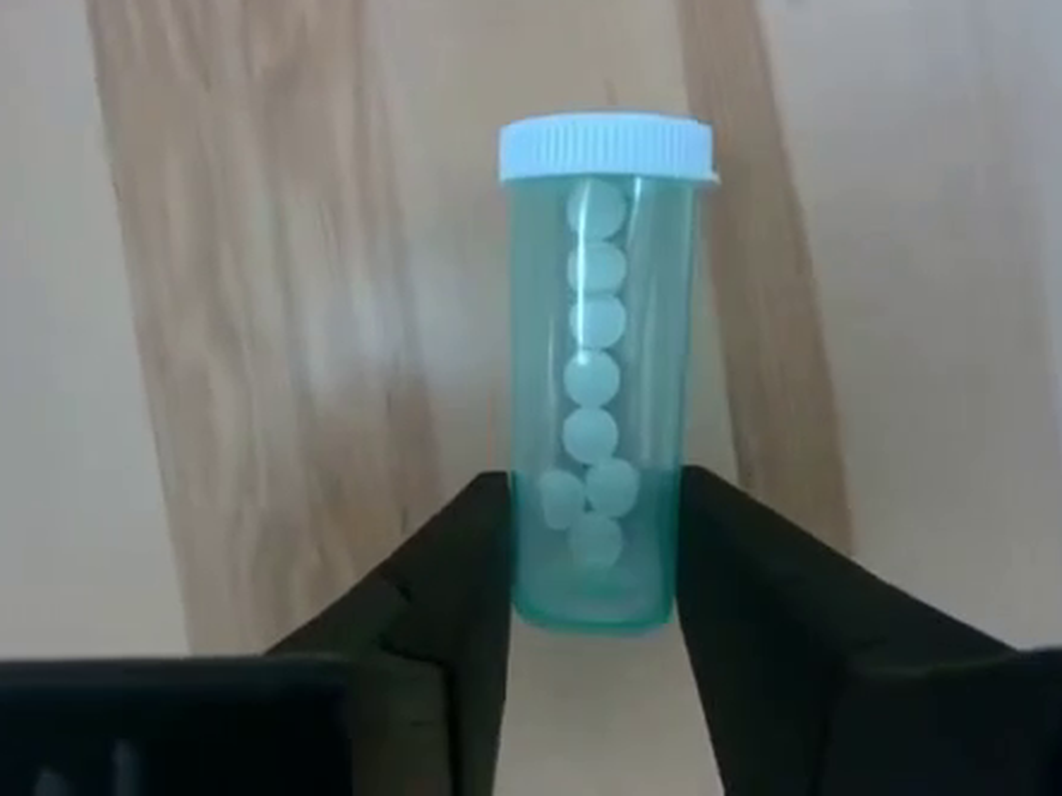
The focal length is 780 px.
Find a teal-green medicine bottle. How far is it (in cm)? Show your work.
Location: (605, 171)
Edge pixels: (607, 113), (607, 631)
Span in pixels = 631 - 113 = 518 px
Physical span ≈ 6.3 cm
Distance from the camera = focal length · physical span / span in pixels = 780 · 6.3 / 518 = 9.5 cm
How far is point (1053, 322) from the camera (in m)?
0.103
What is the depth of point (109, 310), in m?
0.125
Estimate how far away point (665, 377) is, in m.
0.094
